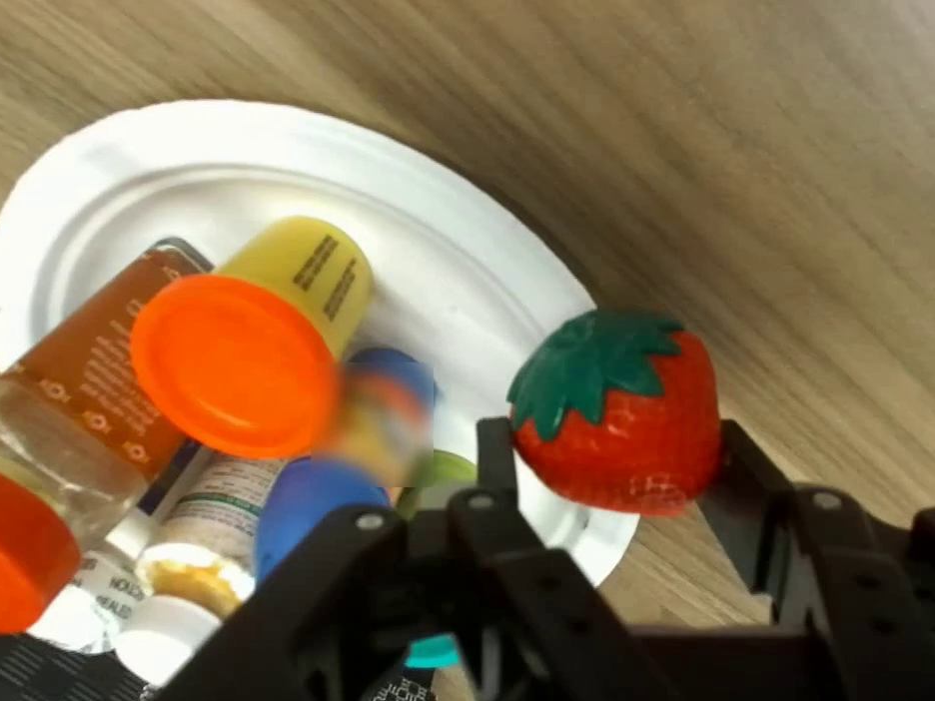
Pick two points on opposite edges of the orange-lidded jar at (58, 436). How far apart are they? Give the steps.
Actual size ≈ 4.3 cm
Edge pixels: (2, 374), (126, 511)
Size in the image = √((126 - 2)² + (511 - 374)²) = 185 px
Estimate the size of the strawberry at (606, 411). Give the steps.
Actual size ≈ 4.5 cm
Edge pixels: (511, 411), (718, 411)
Size in the image = 718 - 511 = 207 px
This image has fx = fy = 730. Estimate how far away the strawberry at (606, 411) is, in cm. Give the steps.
Depth = focal length × actual size / size in the image = 730 × 4.5 / 207 = 15.9 cm
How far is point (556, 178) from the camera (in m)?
0.189
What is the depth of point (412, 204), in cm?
18.3
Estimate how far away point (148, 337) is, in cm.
17.7
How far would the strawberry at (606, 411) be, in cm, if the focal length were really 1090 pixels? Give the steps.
Depth = focal length × actual size / size in the image = 1090 × 4.5 / 207 = 23.7 cm
